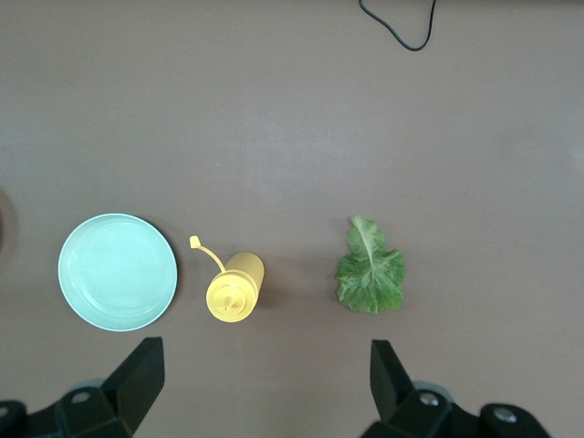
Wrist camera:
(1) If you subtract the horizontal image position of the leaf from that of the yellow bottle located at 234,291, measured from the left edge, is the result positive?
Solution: No
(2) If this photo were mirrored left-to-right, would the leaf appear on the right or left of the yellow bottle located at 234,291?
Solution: Left
